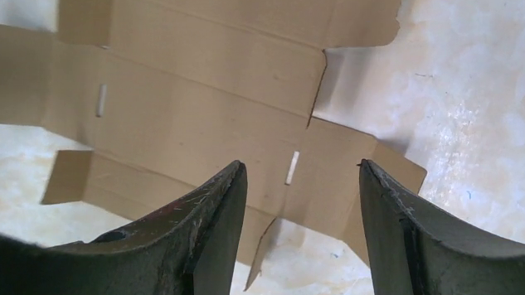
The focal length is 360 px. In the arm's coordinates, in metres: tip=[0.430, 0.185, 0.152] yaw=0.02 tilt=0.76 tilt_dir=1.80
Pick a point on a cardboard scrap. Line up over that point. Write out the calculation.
Cardboard scrap: at (171, 77)
Going straight down, the gripper lands at: (337, 123)
Gap right in the picture: about -0.135 m
Gap up in the picture: about 0.034 m
Picture right, in the arm's axes = (cos(yaw), sin(yaw)) = (cos(0.02), sin(0.02)) = (1.000, 0.020)
Picture up, in the arm's axes = (-sin(yaw), cos(yaw)) = (-0.020, 1.000)
Move = gap right * picture right + gap up * picture up = -0.135 * (1.000, 0.020) + 0.034 * (-0.020, 1.000) = (-0.136, 0.031) m
New position = tip + move = (0.430, 0.185) + (-0.136, 0.031) = (0.294, 0.216) m
Length of the move = sqrt((-0.136)^2 + 0.031^2) = 0.139 m
Lined up to begin with (within 0.02 m)? 0.139 >= 0.02, so no
